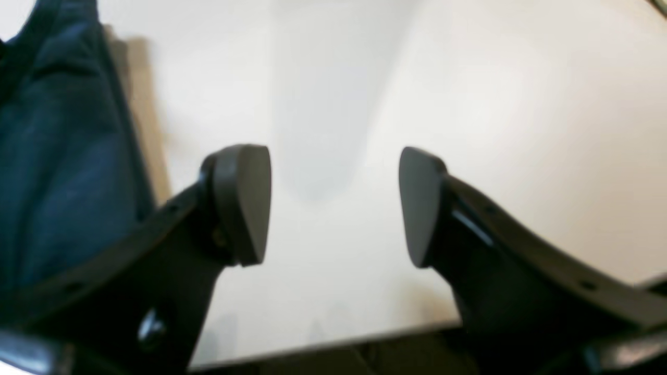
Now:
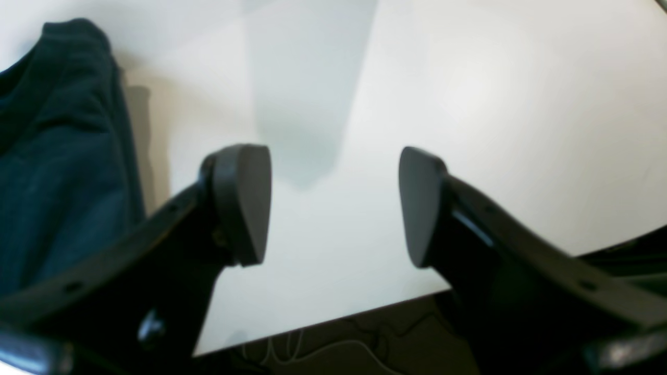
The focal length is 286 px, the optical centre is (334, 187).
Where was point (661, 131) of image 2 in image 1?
out of view
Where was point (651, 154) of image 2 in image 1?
out of view
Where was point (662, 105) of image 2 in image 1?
out of view
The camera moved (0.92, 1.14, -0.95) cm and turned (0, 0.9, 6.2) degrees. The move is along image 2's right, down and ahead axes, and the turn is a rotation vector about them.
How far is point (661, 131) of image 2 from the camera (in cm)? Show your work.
Same point in image 1: out of view, so can't triangulate
Depth by eye ≈ 30.0 cm
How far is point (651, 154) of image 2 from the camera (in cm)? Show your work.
Same point in image 1: out of view, so can't triangulate
Depth by eye ≈ 28.8 cm
